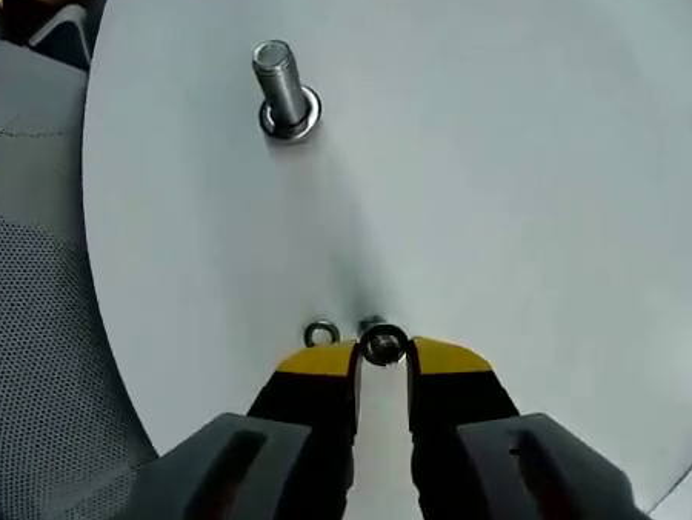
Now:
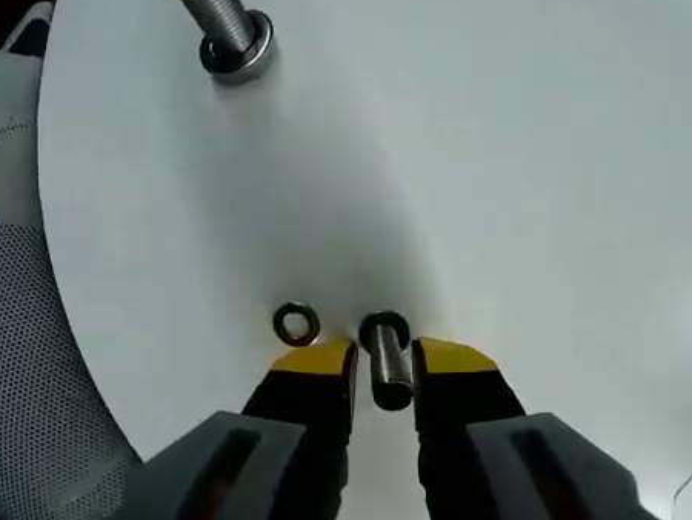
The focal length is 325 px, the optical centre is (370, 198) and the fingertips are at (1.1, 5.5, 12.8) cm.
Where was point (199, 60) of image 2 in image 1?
[257, 121]
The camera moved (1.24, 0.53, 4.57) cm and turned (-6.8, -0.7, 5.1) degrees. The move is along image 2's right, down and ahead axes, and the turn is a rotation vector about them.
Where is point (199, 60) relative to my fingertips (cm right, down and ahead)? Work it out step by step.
Match in image 1: (257, 121)
Lens distortion: too large to triangulate
Estimated depth ≈ 14.6 cm
Right of the camera ≈ -9.2 cm
Down from the camera ≈ -7.4 cm
From the fingertips = (right, down, depth) - fingertips = (-9.2, -7.4, 14.6) - (1.1, 5.5, 12.8) = (-10.3, -12.9, 1.8) cm
Between the fingers? no
